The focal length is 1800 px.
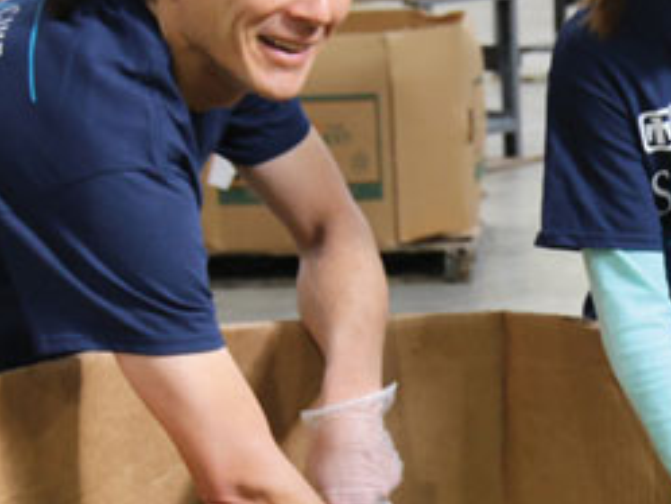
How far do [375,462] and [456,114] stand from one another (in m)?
2.86

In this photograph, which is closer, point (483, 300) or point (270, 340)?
point (270, 340)

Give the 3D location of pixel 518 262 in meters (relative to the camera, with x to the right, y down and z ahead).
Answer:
(0.50, 0.03, 4.94)

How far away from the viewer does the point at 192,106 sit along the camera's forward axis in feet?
5.24

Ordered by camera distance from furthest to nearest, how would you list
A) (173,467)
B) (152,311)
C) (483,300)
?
(483,300), (173,467), (152,311)

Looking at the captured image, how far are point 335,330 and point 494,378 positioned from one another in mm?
185

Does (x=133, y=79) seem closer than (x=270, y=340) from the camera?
Yes

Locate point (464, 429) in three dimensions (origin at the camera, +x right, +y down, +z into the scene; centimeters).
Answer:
(13, 18, 185)

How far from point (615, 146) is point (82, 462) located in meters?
0.57

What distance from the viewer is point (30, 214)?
57.1 inches

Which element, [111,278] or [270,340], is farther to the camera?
[270,340]

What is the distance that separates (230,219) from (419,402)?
291 cm

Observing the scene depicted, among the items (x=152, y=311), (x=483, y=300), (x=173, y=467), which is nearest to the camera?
(x=152, y=311)

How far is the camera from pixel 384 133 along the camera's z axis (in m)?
4.54

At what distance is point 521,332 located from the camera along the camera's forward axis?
1.81 meters

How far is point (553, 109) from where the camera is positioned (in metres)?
1.64

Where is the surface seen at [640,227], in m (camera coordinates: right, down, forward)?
(0.26, -0.02, 1.58)

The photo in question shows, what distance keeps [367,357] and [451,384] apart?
0.40ft

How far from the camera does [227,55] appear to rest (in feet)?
4.97

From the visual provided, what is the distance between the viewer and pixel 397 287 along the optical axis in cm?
473

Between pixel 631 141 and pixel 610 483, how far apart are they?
0.37 metres

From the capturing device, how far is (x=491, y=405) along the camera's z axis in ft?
6.04

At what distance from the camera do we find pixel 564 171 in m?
1.61
